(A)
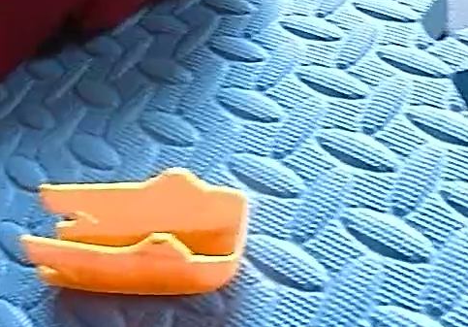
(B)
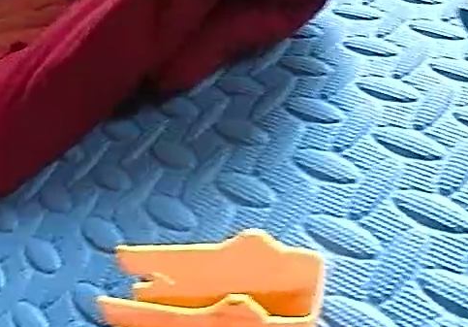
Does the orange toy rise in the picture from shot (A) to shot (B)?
no
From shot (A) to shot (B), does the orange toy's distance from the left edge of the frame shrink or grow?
grow
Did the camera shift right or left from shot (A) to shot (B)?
left
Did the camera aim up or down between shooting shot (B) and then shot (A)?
down
